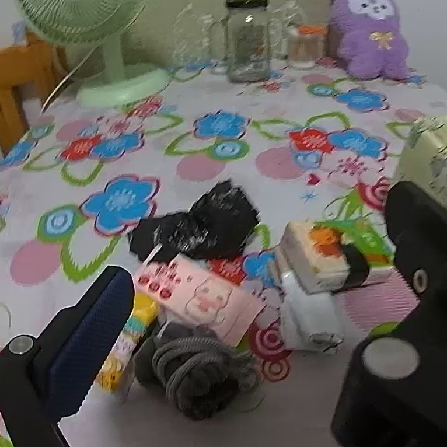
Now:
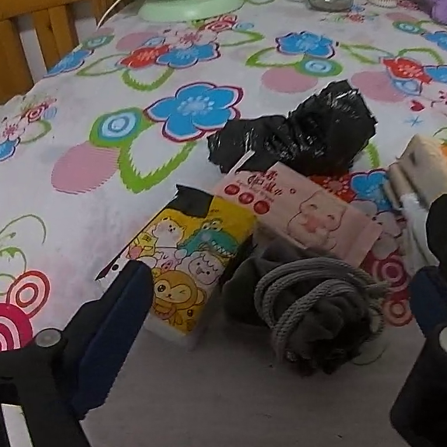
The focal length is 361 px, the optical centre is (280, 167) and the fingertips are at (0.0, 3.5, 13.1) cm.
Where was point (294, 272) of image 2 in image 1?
[175, 348]
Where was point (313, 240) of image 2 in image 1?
[206, 317]
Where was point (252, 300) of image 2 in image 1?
[152, 368]
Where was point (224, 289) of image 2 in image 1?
[134, 360]
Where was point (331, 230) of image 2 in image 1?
[220, 308]
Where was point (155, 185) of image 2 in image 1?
[89, 276]
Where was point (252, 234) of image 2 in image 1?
[158, 317]
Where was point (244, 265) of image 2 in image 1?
[146, 342]
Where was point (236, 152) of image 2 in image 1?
[148, 245]
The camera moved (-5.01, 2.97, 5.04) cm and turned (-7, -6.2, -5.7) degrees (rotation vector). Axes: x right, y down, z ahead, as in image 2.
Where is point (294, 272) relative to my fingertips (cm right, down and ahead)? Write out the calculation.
Match in image 1: (175, 348)
Lens distortion: too large to triangulate
Depth ~ 13.4 cm
Right of the camera = (x - centre x) * depth / focal length = (294 - 280) * 13.4 / 361 = 0.5 cm
Down from the camera = (y - centre y) * depth / focal length = (272 - 167) * 13.4 / 361 = 3.9 cm
From the fingertips = (right, down, depth) - fingertips = (0.5, 3.9, 13.4) - (0.0, 3.5, 13.1) = (0.5, 0.4, 0.3) cm
Is that point where the fingertips would close? yes
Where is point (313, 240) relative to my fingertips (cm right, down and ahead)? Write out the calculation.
Match in image 1: (206, 317)
Lens distortion: too large to triangulate
Depth ~ 18.5 cm
Right of the camera = (x - centre x) * depth / focal length = (313 - 280) * 18.5 / 361 = 1.7 cm
Down from the camera = (y - centre y) * depth / focal length = (240 - 167) * 18.5 / 361 = 3.7 cm
From the fingertips = (right, down, depth) - fingertips = (1.7, 3.7, 18.5) - (0.0, 3.5, 13.1) = (1.7, 0.2, 5.4) cm
Is that point where the fingertips would close? no
